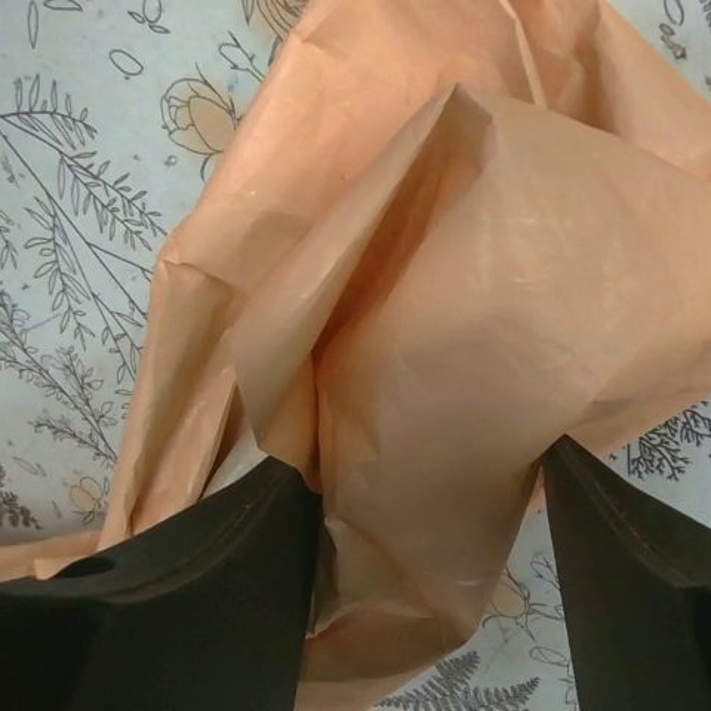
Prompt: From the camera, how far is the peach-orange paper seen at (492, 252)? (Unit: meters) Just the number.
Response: 0.104

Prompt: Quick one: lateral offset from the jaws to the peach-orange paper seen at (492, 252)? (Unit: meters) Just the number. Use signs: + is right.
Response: 0.009

